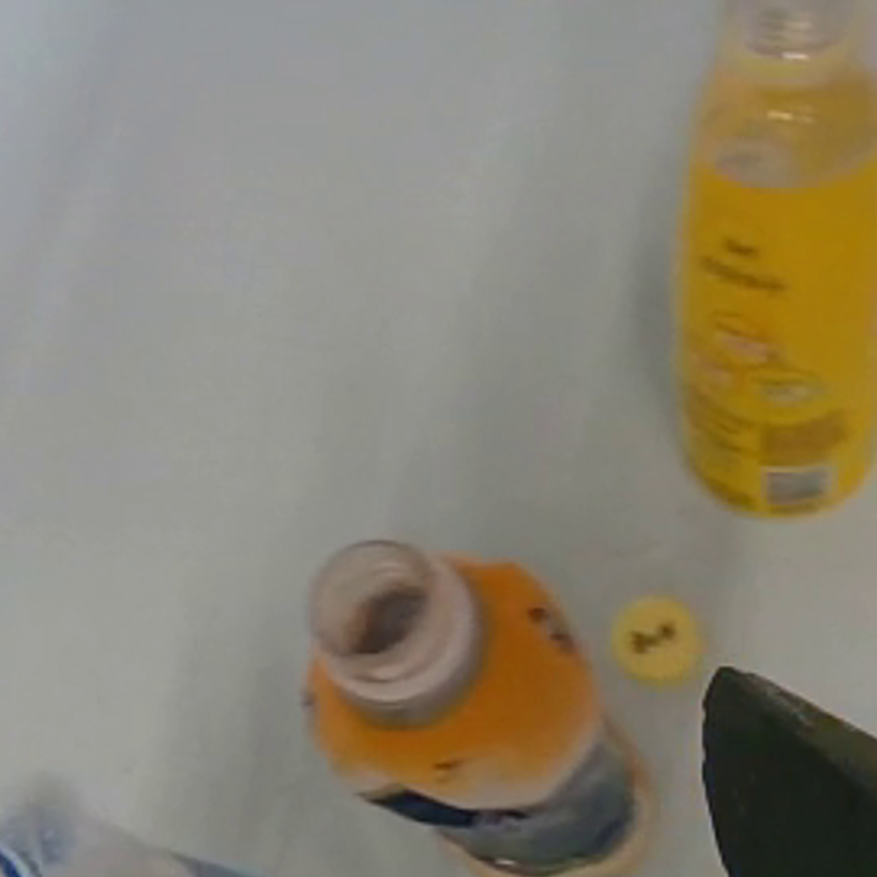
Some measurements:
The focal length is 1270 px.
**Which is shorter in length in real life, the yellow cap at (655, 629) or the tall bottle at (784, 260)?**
The yellow cap.

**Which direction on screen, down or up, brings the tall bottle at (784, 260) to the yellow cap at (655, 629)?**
Down.

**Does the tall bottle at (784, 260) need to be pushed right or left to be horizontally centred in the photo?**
Left.

